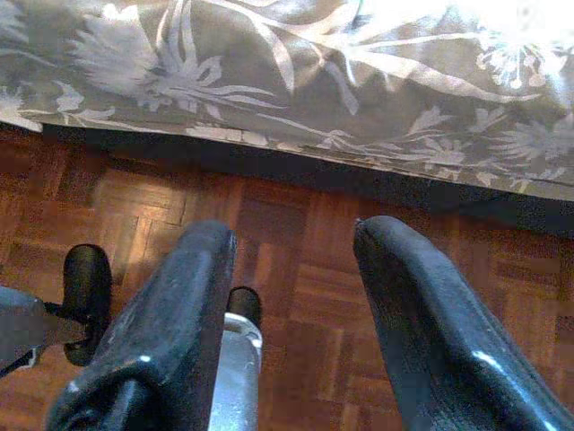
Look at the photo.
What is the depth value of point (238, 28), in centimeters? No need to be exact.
Point (238, 28) is at a depth of 28 centimeters.

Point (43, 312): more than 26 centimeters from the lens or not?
Yep.

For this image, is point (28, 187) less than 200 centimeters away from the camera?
Yep.

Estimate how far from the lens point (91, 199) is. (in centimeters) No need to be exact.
From the lens, point (91, 199) is about 66 centimeters away.

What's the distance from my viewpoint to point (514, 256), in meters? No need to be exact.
The distance between the lens and point (514, 256) is 0.73 meters.

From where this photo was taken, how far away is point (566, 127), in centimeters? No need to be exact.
Point (566, 127) has a depth from the camera of 37 centimeters.

